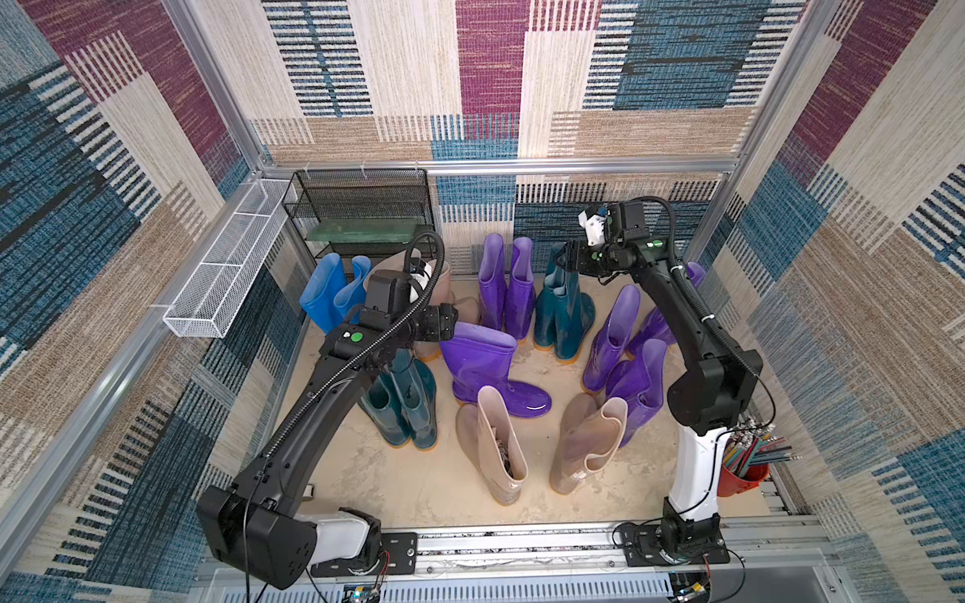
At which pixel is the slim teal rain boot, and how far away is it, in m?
(385, 408), 0.664 m
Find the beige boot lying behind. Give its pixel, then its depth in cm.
(601, 428), 65.4 cm
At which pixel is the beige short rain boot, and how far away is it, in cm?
(485, 425), 63.9 cm
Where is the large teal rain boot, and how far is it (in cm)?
(419, 405), 66.4 cm
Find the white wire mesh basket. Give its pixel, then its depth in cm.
(202, 302), 71.7 cm
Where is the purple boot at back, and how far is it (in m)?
(521, 297), 0.882 m
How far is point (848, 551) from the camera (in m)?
0.724
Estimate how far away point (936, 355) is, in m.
0.564
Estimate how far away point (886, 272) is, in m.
0.630
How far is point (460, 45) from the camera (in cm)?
76.1
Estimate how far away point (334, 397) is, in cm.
46.7
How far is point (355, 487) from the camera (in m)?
0.837
